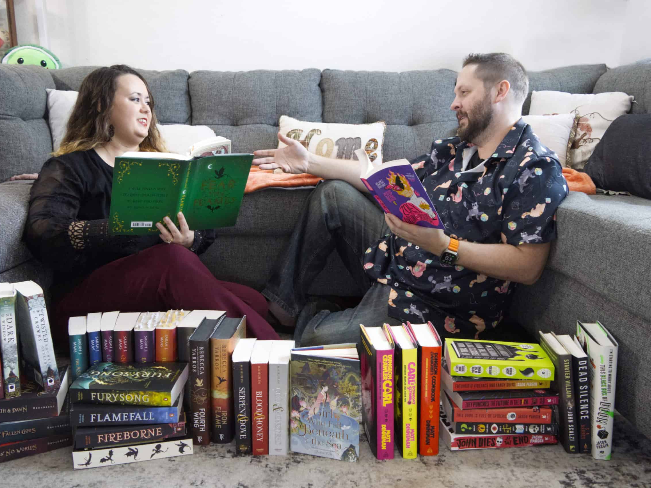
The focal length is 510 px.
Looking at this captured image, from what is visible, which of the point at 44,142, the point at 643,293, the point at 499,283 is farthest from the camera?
the point at 44,142

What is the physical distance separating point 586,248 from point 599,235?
0.15 ft

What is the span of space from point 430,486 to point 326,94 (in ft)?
5.81

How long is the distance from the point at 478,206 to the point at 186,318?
74 cm

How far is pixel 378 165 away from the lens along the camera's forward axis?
1059 millimetres

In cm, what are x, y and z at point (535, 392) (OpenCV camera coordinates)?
(44, 31, 107)

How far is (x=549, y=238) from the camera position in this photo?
1.18m

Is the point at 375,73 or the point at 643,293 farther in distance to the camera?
the point at 375,73

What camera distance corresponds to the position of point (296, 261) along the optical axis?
1.59 meters

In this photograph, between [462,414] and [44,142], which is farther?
[44,142]

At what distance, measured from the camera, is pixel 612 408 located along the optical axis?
3.37 feet

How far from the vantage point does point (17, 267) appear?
1.29m

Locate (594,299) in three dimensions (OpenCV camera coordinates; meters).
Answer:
(0.59, 0.12, 1.13)

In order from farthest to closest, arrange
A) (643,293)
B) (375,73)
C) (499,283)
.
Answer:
(375,73) → (499,283) → (643,293)

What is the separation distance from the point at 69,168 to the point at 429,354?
3.35 ft

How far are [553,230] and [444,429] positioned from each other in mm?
511

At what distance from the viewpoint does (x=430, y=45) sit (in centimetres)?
264

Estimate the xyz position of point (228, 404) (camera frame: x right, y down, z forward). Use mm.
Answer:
(-198, 327, 1036)

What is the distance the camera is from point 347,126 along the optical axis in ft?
6.92

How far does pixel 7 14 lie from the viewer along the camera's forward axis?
2.56 m

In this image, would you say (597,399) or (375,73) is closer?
(597,399)

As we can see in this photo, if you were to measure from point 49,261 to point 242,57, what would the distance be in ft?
5.70

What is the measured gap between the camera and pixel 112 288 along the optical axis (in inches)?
49.4
